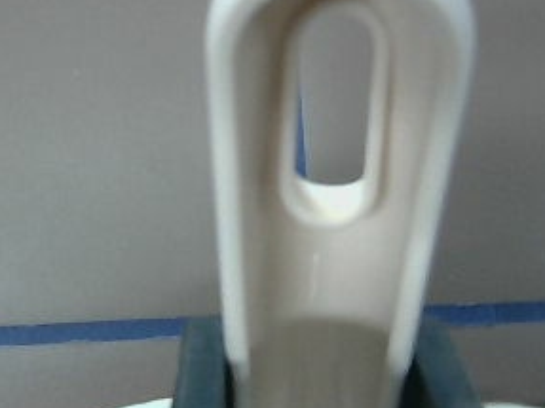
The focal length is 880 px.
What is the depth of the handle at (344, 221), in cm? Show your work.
Real size ≈ 3.2 cm
Endpoints: (216, 209), (435, 230)
Apparent size = √((435 - 216)² + (230 - 209)²) = 220 px
Distance = focal length × real size / apparent size = 880 × 3.2 / 220 = 12.8 cm
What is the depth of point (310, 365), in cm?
14.8
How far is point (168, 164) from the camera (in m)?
0.405
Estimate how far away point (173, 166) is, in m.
0.405
